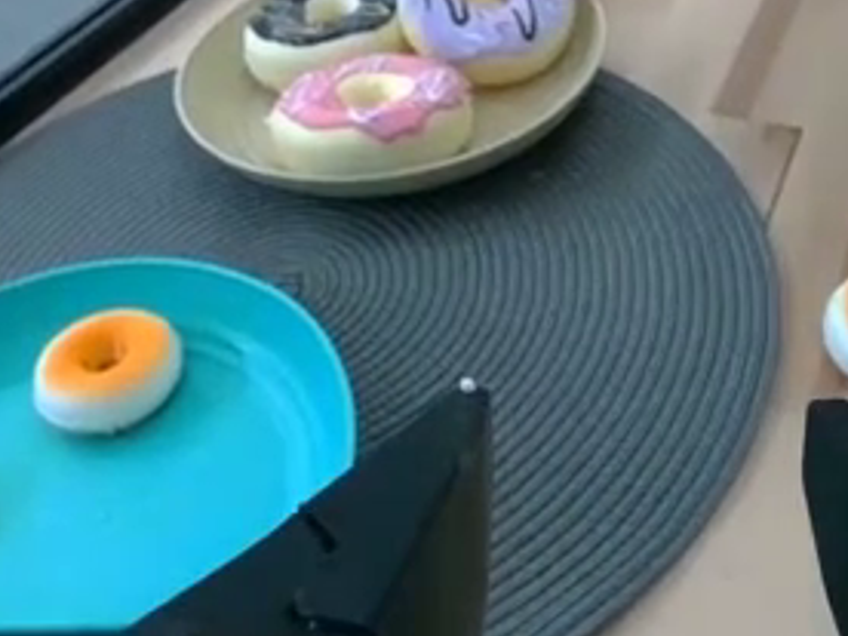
Would a 0.03m slot accommodate the orange donut near column 106, row 367 widthwise? -> no
The orange donut near column 106, row 367 is how far from the camera? -> 0.342m
